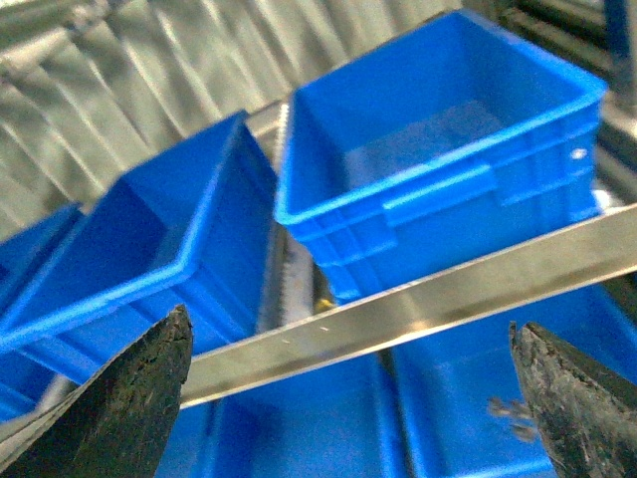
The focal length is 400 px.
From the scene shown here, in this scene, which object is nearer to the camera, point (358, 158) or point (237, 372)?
point (237, 372)

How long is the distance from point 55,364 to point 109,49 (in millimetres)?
1051

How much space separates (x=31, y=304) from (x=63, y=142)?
964 millimetres

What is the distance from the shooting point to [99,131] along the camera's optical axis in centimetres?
134.3

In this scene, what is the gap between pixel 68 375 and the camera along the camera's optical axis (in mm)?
561

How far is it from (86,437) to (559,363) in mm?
89

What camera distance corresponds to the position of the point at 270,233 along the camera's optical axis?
0.711 metres

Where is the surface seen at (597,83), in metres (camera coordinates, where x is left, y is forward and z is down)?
(-0.247, 0.348, -0.142)

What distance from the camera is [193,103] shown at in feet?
4.305

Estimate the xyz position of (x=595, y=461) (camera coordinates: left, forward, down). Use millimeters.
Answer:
(-51, 73, 41)

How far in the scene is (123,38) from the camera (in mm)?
1198

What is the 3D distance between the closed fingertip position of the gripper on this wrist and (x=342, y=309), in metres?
0.376

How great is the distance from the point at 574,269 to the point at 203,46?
1.200 metres

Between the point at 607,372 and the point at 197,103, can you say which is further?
the point at 197,103

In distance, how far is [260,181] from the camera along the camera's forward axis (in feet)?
2.489

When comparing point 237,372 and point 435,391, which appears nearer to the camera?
point 237,372

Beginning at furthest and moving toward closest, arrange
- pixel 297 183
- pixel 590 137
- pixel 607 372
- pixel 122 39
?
pixel 122 39, pixel 297 183, pixel 590 137, pixel 607 372

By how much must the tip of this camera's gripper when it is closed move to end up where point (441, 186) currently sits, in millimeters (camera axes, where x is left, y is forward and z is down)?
(-106, 271, -75)

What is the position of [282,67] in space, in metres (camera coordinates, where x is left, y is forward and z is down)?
(0.120, 1.259, -0.560)

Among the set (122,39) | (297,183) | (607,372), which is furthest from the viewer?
(122,39)

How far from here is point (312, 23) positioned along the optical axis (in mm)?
1190

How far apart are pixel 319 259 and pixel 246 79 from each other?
102.9 cm

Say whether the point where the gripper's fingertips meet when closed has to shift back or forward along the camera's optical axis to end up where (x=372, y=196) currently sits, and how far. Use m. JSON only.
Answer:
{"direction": "forward", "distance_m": 0.287}

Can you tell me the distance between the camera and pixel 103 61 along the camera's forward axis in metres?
1.229

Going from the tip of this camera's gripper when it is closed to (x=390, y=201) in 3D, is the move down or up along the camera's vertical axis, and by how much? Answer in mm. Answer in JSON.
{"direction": "up", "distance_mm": 63}

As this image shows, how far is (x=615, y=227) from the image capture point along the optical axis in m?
0.397

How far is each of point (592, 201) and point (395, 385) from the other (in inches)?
20.25
